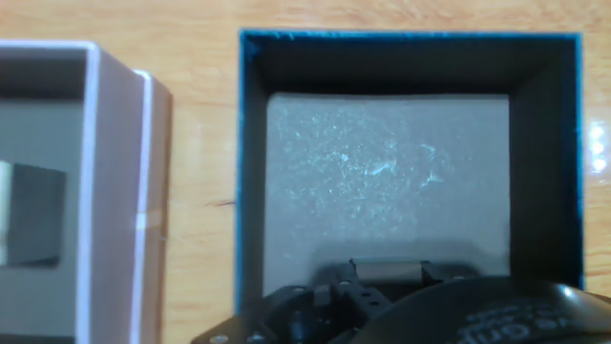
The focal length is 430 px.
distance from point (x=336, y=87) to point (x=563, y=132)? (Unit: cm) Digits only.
11.8
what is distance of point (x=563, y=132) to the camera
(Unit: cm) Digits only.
19.5
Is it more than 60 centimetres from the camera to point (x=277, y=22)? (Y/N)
N
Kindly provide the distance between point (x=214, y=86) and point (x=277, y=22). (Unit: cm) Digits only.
5.5
